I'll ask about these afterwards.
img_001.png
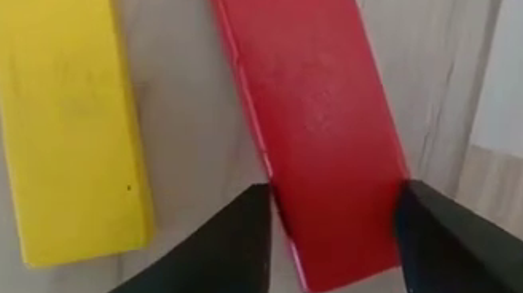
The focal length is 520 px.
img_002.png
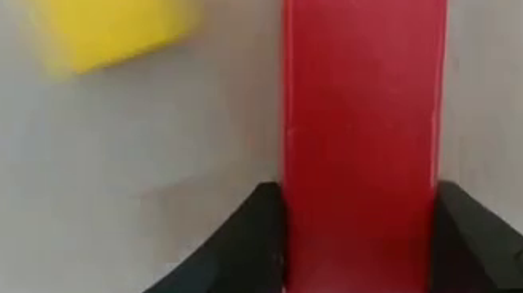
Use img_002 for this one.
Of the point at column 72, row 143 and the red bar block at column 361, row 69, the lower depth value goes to the red bar block at column 361, row 69.
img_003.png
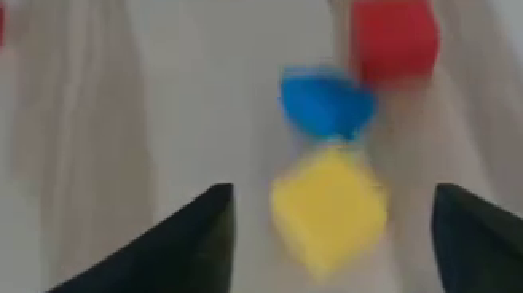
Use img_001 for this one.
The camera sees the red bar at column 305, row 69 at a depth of 94 millimeters.
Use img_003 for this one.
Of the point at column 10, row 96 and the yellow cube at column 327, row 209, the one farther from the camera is the point at column 10, row 96.
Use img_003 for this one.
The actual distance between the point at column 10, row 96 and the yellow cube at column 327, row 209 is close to 166 millimeters.
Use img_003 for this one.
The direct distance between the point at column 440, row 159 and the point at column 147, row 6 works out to 160 millimeters.
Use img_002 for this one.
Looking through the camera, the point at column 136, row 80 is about 117 millimeters away.
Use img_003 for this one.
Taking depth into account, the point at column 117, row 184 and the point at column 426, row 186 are 125 millimeters apart.
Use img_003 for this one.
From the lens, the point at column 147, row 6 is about 260 millimeters away.
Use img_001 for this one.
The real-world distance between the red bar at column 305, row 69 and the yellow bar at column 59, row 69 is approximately 43 millimeters.
